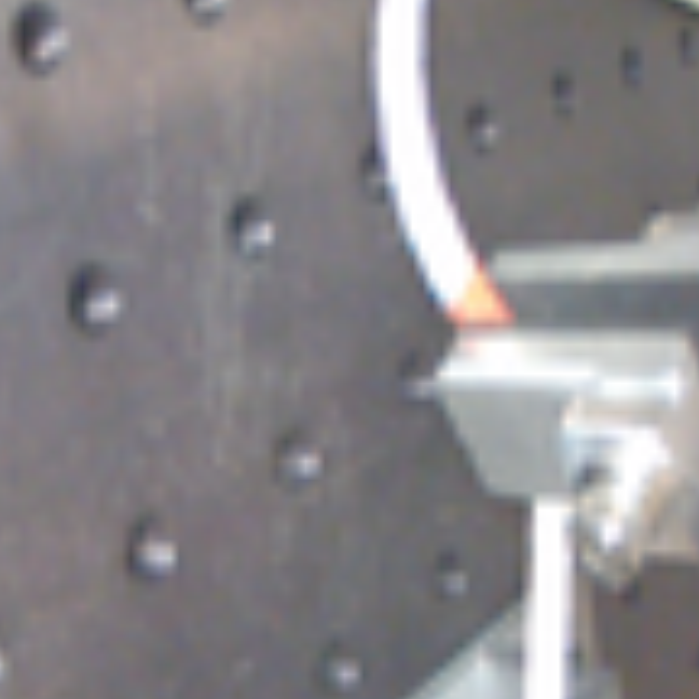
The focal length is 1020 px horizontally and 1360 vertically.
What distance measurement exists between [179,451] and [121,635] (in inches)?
0.75

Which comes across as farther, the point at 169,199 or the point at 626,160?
the point at 626,160

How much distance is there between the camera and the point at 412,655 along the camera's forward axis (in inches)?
6.12

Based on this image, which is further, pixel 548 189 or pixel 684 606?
pixel 684 606

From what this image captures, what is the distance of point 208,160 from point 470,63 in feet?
0.178

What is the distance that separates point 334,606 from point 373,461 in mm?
17

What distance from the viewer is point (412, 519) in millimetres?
155

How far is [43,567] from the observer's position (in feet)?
0.377

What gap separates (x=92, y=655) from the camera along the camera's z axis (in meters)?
0.119

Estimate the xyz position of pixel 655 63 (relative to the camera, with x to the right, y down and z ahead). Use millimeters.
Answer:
(64, -45, 205)

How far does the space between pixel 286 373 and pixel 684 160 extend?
11.4cm

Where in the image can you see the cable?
(412, 111)

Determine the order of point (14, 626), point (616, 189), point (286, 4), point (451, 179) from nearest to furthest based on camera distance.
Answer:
point (14, 626)
point (286, 4)
point (451, 179)
point (616, 189)

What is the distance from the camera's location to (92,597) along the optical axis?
0.119m

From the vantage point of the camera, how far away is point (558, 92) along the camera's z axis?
0.188m

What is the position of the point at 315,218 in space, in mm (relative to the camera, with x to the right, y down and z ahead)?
(-5, -14, 143)

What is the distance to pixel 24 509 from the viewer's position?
11.3cm

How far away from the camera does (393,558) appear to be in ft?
0.500
